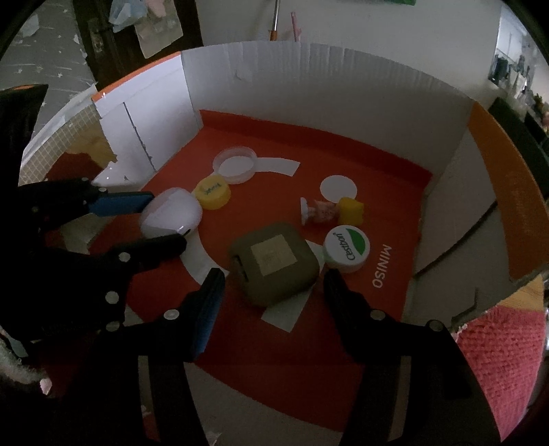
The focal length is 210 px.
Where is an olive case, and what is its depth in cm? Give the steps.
Pixel: (275, 262)
Endpoints: (237, 280), (308, 245)
Size in pixels = √((308 - 237)² + (280 - 245)²) = 79 px
Actual size ≈ 4.8 cm
Depth = focal length × actual size / size in pixels = 210 × 4.8 / 79 = 12.8 cm
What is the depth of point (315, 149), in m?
0.199
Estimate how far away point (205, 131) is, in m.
0.237
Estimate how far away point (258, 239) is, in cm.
13.2
